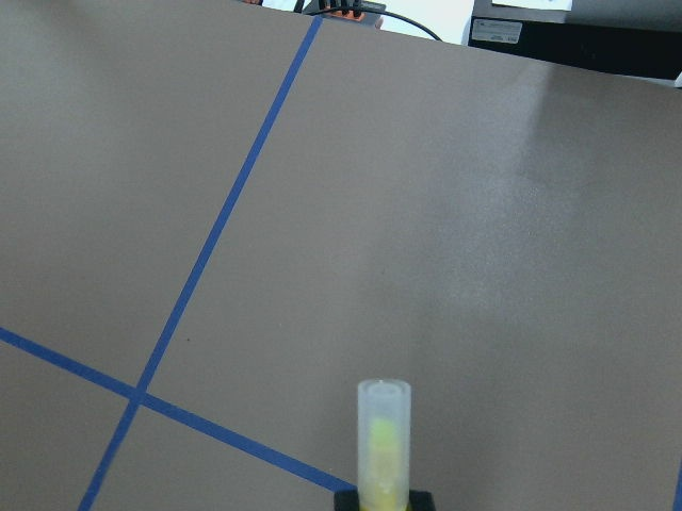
which one closer to camera, the surface at (74,39) or the surface at (376,374)?

the surface at (376,374)

Along the viewing direction, how far away is the surface at (171,50)?

about 0.520 metres

How far does the surface at (296,315) lie from the point of view of this shot?

about 0.409 metres

Report the depth value at the surface at (423,482).

about 0.356 metres

Along the viewing direction, how far away is the surface at (566,276)?

about 0.387 metres

Please determine how far apart the surface at (296,315) and the surface at (74,39) are.

about 0.414 metres

Range to the surface at (58,201)?

about 0.481 metres

